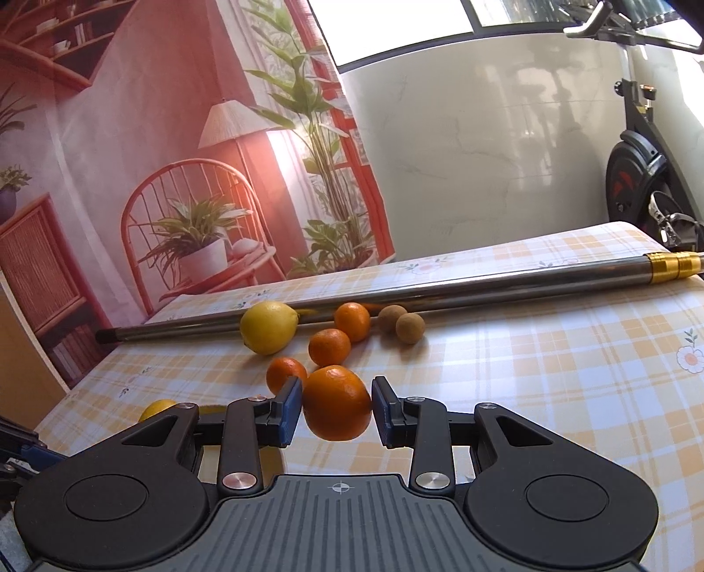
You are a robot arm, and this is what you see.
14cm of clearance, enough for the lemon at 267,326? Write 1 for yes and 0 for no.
1
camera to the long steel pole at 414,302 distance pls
About 31.5cm.
